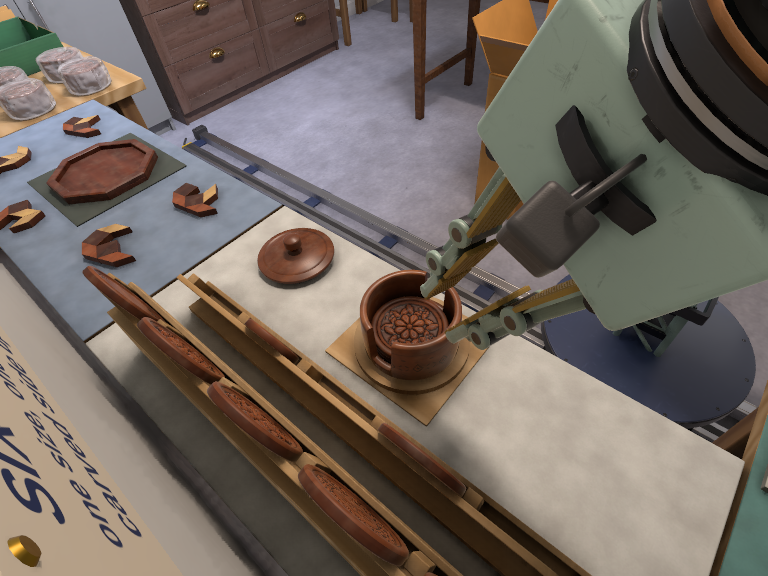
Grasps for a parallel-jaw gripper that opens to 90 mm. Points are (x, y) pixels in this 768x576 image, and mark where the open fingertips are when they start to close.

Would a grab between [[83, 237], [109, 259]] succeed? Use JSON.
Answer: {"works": false, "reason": "finger_hits_object"}

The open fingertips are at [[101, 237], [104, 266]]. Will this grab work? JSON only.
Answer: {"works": false, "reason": "too_narrow"}

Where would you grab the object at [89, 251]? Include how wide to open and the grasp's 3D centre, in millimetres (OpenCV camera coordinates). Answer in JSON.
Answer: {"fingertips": [[77, 260], [127, 243]], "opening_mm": 74, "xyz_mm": [-427, -55, 663]}

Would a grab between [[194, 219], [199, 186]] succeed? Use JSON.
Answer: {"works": true}

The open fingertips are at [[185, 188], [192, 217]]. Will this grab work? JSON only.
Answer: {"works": false, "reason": "slips"}

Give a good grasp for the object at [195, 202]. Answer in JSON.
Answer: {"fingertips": [[171, 211], [223, 191]]}

